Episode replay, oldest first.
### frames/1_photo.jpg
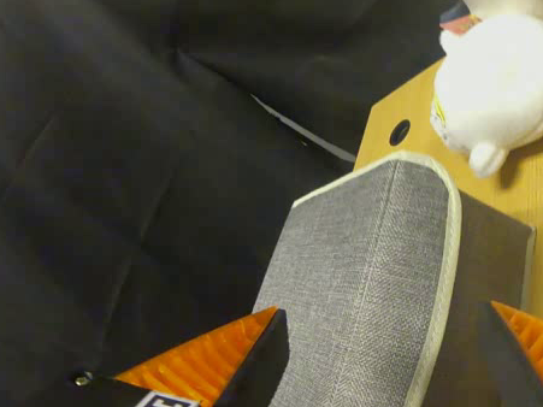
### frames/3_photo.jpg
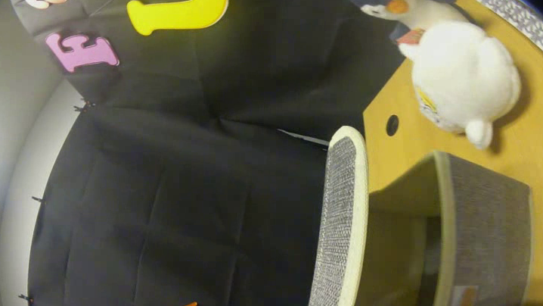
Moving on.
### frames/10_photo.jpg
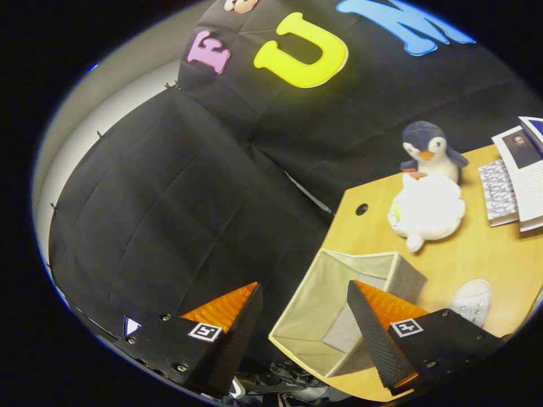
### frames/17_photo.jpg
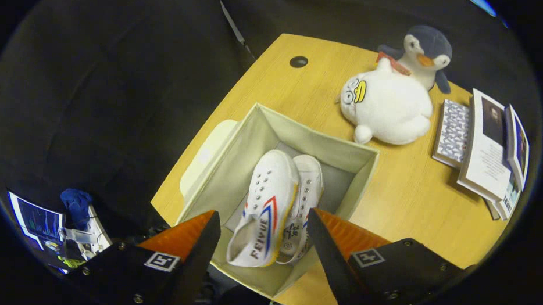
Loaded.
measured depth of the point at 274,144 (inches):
15.8
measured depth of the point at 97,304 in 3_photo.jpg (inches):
27.5
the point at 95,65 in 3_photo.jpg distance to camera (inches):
32.3
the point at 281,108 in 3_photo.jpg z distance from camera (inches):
37.0
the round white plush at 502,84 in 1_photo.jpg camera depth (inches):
12.0
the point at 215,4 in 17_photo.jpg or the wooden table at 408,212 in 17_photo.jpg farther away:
point at 215,4 in 17_photo.jpg
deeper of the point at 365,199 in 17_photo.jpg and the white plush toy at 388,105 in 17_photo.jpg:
point at 365,199 in 17_photo.jpg
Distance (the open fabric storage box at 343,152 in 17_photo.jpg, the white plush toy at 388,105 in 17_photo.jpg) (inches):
5.6
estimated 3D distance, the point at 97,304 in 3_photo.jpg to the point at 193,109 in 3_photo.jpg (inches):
44.5
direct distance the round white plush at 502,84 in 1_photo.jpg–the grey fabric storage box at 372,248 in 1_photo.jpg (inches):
8.8
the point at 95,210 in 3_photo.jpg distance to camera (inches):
36.6
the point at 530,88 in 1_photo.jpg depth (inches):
11.2
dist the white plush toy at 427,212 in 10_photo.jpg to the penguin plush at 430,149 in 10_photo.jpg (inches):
5.8
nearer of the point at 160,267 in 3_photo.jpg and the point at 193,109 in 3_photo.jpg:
point at 160,267 in 3_photo.jpg
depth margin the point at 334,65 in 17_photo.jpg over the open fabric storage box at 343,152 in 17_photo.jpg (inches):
8.6
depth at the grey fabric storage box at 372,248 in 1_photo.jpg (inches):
9.7
